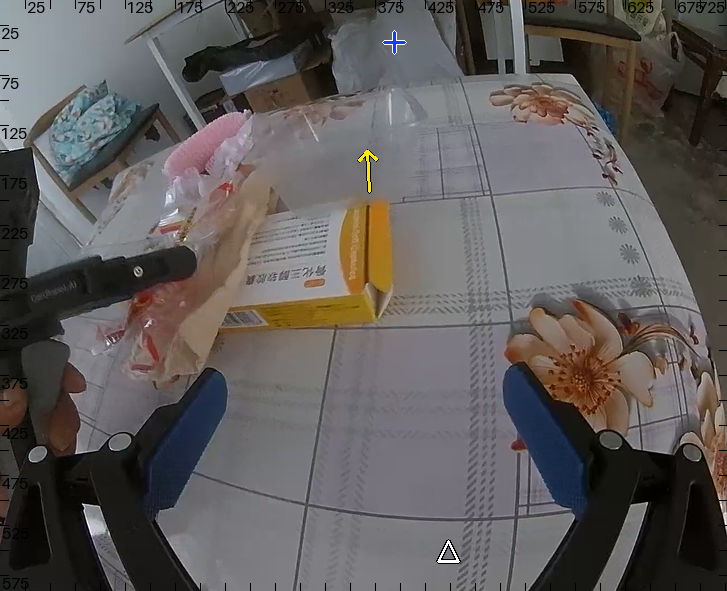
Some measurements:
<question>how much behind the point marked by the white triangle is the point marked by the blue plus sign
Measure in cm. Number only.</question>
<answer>95.2</answer>
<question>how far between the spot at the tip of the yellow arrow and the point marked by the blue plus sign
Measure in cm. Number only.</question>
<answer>117.0</answer>
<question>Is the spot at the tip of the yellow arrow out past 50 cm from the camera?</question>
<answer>No</answer>
